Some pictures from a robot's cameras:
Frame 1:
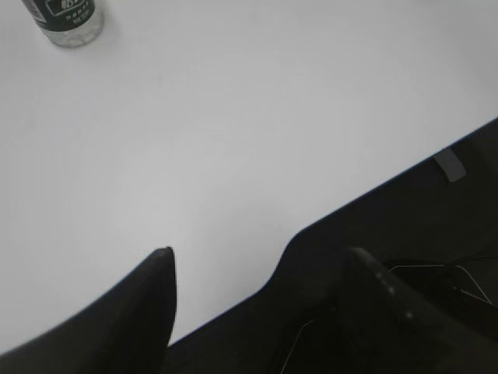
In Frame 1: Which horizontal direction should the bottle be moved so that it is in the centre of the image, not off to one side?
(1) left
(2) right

(2)

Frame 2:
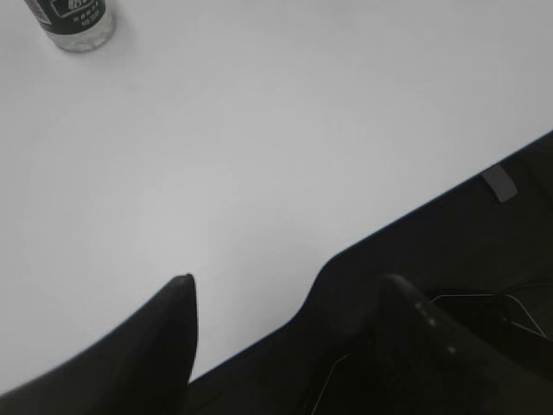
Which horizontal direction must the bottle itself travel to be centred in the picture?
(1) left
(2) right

(2)

